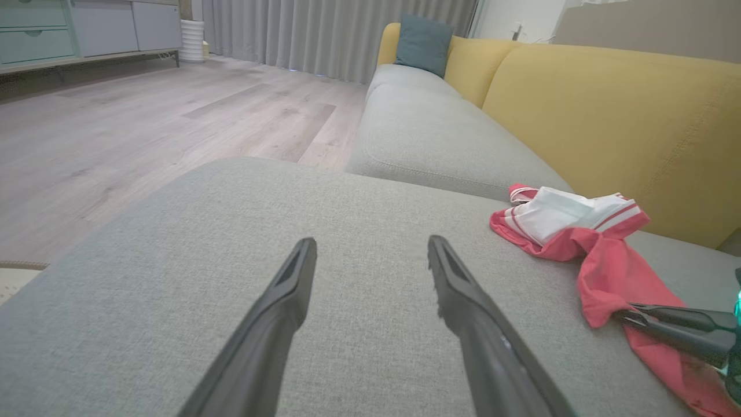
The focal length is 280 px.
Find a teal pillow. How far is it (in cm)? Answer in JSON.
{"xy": [425, 35], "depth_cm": 237.3}
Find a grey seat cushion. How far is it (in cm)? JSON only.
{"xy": [117, 326], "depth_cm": 18.8}
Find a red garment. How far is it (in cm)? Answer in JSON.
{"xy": [618, 280], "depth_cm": 26.9}
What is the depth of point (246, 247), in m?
0.266
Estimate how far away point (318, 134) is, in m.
1.651
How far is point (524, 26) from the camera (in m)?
1.858
